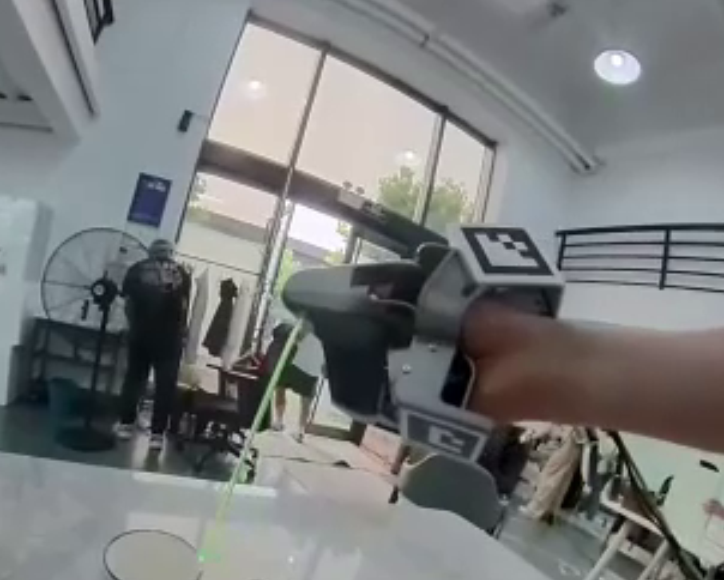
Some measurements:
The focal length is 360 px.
the spot at (543,224) camera distance:
5.2 metres
lens-to-spot at (209,379) distance:
2.9 metres
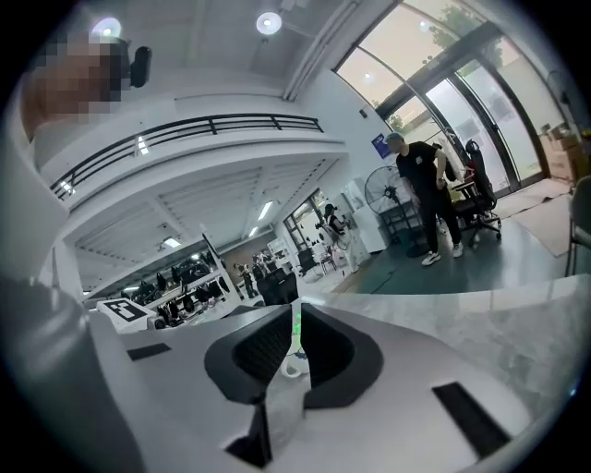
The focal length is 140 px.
the spot at (285,109) camera distance:
3.0 metres
lens-to-spot at (225,272) distance:
1.4 metres
